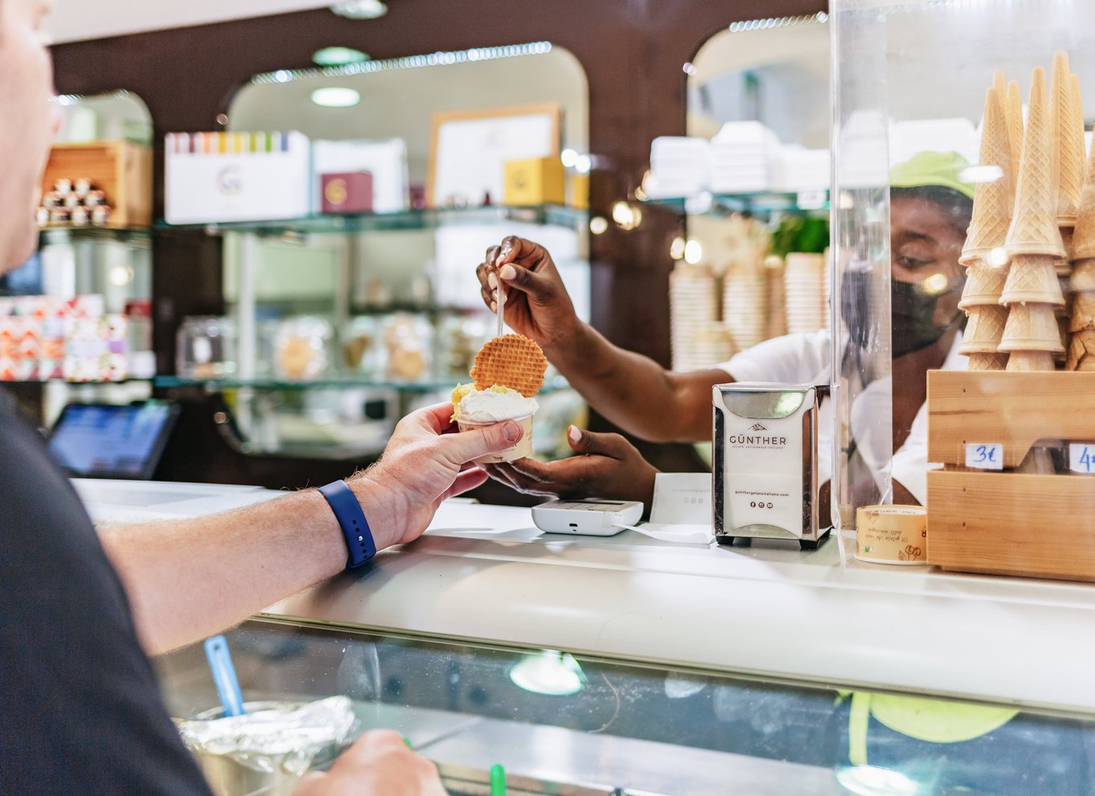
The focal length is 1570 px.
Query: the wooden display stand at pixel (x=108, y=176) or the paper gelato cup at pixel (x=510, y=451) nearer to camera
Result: the paper gelato cup
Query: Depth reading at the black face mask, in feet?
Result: 5.9 ft
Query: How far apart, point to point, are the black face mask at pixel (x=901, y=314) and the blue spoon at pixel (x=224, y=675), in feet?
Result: 3.1 ft
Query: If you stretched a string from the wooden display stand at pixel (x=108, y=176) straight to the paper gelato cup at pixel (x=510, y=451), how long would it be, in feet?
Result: 9.2 ft
